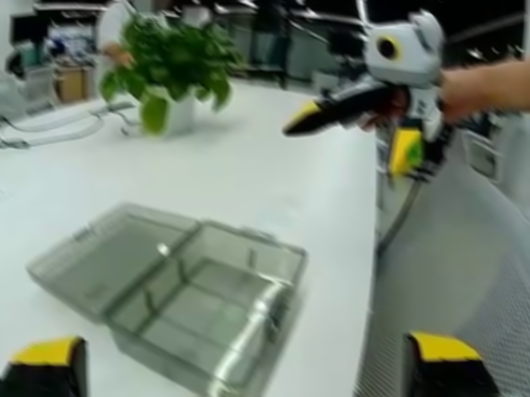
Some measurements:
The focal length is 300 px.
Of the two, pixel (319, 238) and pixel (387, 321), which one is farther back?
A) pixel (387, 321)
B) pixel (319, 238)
B
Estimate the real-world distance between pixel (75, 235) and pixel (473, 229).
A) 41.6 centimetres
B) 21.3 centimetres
A
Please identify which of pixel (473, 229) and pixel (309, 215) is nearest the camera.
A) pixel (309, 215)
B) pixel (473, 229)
B
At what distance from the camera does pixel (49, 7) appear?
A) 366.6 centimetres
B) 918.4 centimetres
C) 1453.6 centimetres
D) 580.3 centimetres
A
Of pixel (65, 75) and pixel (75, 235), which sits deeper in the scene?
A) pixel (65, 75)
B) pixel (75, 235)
A
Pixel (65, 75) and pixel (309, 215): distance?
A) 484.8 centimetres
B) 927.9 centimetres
A
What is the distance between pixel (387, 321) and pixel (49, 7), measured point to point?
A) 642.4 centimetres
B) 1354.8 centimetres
A
